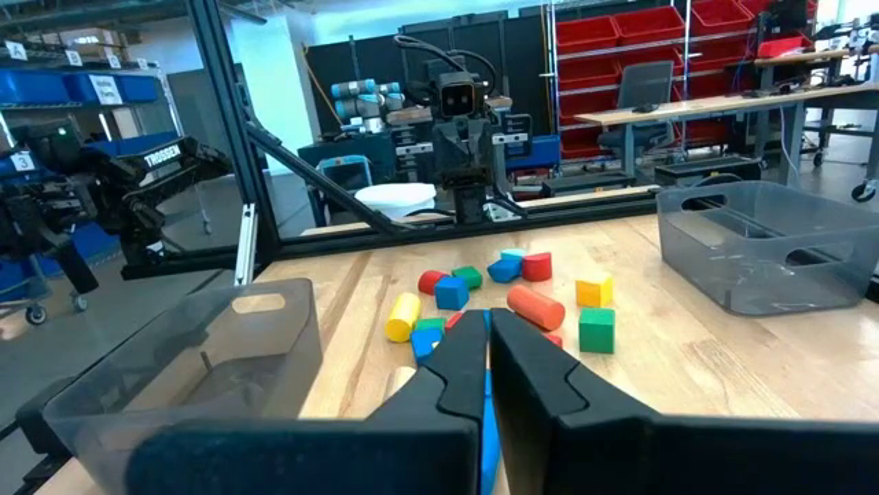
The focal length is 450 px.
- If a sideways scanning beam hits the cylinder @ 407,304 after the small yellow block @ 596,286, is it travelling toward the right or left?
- left
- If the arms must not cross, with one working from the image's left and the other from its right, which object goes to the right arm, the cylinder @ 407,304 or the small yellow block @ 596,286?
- the small yellow block
